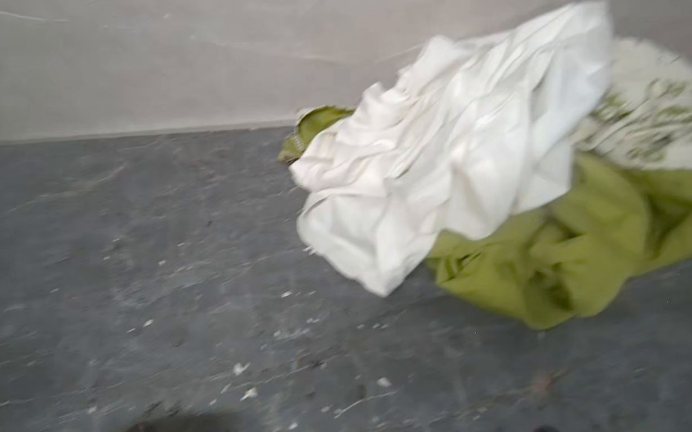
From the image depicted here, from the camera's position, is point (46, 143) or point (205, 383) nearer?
point (205, 383)

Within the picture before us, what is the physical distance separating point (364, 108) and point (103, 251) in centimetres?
33.3

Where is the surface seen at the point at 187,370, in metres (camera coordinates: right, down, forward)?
(-0.139, 0.127, 0.330)

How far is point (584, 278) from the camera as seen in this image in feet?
0.821

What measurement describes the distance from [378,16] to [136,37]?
12.82 inches

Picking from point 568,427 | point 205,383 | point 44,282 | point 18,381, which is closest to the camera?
point 568,427

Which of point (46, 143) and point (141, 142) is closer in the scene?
point (141, 142)

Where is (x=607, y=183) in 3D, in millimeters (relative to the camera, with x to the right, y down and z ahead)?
(218, -25, 317)

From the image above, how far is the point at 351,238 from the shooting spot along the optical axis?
0.356 metres

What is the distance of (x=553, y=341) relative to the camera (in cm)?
30.4

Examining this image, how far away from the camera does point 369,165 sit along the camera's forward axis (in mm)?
370

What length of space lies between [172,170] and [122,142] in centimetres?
12.6

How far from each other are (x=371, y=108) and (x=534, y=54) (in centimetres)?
15.8

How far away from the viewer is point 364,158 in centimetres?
37.7

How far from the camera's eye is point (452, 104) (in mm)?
331

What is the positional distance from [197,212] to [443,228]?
11.73 inches

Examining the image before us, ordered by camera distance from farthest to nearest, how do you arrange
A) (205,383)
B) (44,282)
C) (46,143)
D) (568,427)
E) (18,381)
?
(46,143) → (44,282) → (18,381) → (205,383) → (568,427)

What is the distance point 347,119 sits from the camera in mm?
416

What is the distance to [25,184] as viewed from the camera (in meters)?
0.539

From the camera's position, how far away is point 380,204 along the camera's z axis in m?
0.339

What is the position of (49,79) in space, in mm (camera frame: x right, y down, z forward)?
(-444, -192, 575)

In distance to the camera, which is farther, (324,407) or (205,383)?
(205,383)

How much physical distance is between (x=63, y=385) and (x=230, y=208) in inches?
8.70
